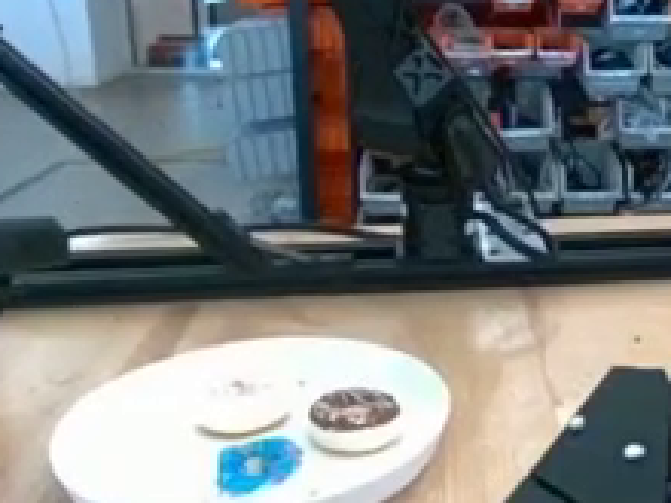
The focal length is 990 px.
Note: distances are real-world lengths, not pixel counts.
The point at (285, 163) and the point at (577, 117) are 0.911 m apart.
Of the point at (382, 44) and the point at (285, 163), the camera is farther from the point at (285, 163).
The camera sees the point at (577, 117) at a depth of 2.326 m.
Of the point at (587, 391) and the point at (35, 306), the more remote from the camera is the point at (35, 306).
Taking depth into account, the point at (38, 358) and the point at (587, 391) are 0.357 m apart.
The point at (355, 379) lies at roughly 0.575 m from the camera.
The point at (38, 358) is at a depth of 0.697 m.
